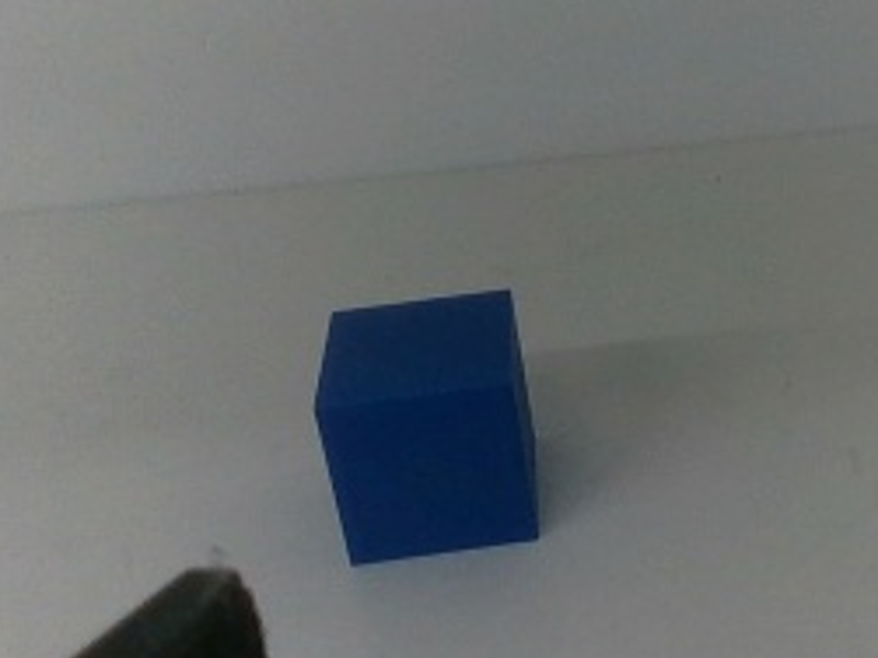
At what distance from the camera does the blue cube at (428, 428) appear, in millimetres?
396 millimetres

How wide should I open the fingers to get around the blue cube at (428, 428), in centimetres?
5.2 centimetres

